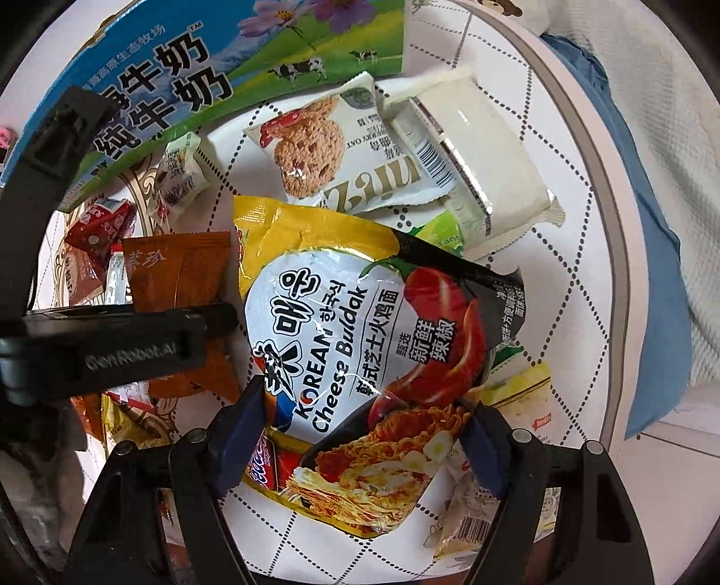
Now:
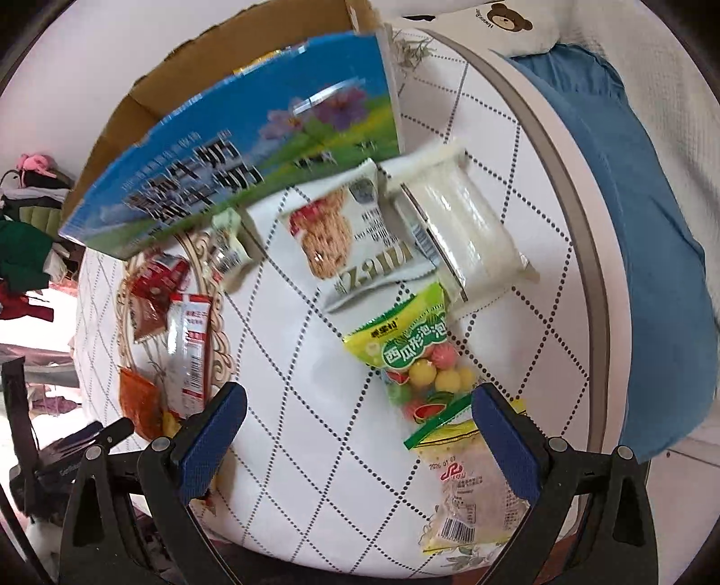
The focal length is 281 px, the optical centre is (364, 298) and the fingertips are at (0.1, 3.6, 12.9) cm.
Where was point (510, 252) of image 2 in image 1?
[537, 183]
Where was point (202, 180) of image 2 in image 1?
[158, 92]
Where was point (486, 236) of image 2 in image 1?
[511, 160]
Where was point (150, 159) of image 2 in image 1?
[102, 66]
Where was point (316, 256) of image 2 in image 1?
[293, 169]
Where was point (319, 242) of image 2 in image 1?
[298, 150]
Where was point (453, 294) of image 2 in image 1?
[470, 227]
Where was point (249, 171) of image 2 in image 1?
[216, 79]
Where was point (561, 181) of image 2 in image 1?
[577, 128]
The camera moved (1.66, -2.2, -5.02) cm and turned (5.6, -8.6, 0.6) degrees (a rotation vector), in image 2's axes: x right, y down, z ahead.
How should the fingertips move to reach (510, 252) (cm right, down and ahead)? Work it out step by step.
In image 1: (537, 183)
Lens distortion: too large to triangulate
Estimated depth ≈ 17.2 cm
Right of the camera ≈ 10.0 cm
Down from the camera ≈ -3.1 cm
From the fingertips = (right, down, depth) - fingertips = (10.0, -3.1, 17.2) - (0.1, 3.6, 12.9) = (9.9, -6.7, 4.3) cm
If I closed now, would that point be between the fingertips? no
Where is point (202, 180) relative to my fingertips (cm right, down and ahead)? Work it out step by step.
In image 1: (158, 92)
Lens distortion: too large to triangulate
Estimated depth ≈ 17.8 cm
Right of the camera ≈ -12.6 cm
Down from the camera ≈ -9.2 cm
From the fingertips = (right, down, depth) - fingertips = (-12.6, -9.2, 17.8) - (0.1, 3.6, 12.9) = (-12.7, -12.8, 4.9) cm
If I closed now, would that point be between the fingertips? no
